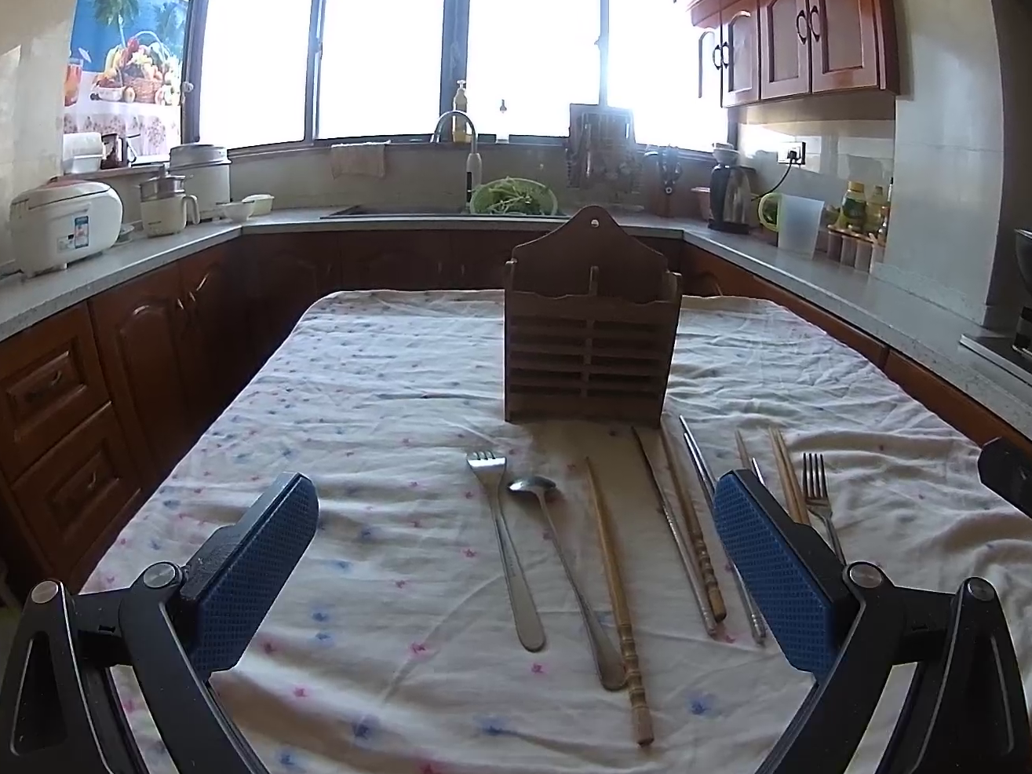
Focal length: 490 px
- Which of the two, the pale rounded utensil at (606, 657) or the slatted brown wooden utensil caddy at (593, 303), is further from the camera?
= slatted brown wooden utensil caddy
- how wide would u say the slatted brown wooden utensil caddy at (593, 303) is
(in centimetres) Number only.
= 14.2
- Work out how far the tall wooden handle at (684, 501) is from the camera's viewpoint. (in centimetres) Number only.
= 31.4
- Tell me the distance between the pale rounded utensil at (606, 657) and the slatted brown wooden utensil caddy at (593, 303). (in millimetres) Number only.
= 263
